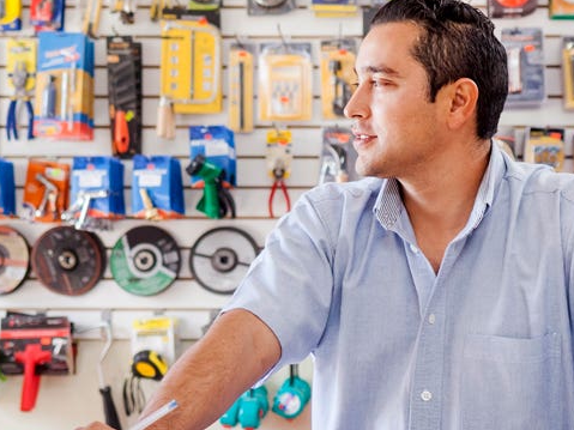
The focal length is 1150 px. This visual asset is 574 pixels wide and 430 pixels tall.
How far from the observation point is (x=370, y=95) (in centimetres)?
238

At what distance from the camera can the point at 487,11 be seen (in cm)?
391

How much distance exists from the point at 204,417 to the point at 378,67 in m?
0.81

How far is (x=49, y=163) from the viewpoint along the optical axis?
402 cm

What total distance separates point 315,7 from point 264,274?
188 centimetres

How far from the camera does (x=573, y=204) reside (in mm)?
2230

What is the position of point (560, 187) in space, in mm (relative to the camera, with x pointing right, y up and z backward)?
(545, 54, -2267)

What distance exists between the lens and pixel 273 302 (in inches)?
86.6

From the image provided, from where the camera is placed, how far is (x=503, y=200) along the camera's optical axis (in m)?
2.29

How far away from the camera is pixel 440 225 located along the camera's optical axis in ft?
7.58

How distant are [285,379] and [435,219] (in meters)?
1.65

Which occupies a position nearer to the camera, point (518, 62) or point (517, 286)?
point (517, 286)

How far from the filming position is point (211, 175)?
3.85 metres

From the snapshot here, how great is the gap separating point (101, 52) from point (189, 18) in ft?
1.10

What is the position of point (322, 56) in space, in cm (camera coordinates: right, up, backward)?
(12, 54, -390)

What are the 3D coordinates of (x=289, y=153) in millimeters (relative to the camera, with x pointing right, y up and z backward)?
(10, 208, -3931)

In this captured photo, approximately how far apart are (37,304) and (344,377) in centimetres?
204

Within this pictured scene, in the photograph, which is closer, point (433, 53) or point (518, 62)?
point (433, 53)

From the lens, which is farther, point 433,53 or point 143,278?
point 143,278

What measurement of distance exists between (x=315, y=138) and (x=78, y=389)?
3.81 feet

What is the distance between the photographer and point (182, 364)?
6.79 ft
